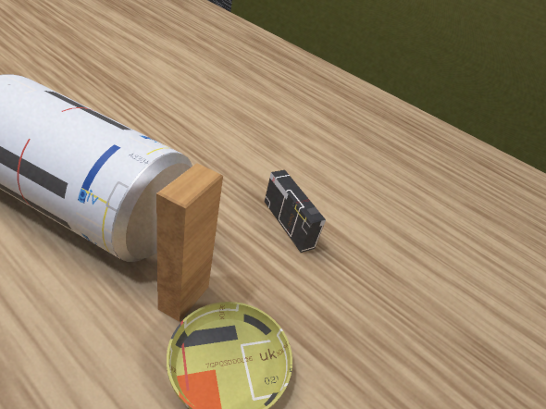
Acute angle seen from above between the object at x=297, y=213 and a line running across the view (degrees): 62
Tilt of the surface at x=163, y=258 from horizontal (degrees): 90
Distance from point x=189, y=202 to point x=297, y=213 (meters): 0.11
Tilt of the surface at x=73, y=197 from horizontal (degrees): 66
